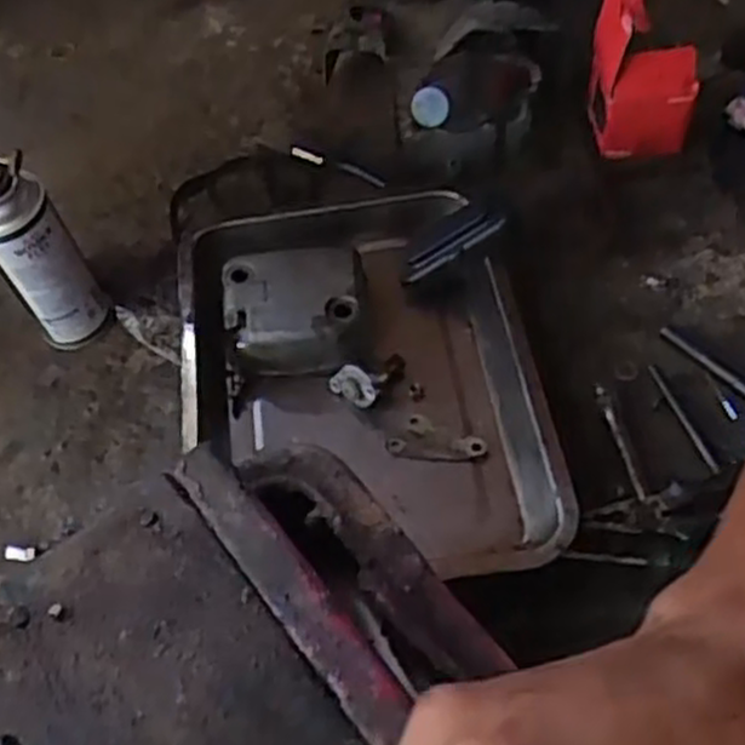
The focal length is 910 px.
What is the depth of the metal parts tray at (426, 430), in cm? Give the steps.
Edges: (182, 450), (562, 450)
True size ~ 29.2 cm
Size in pixels = 562 - 182 = 380 px
Distance = focal length * true size / size in pixels = 910 * 29.2 / 380 = 69.9 cm
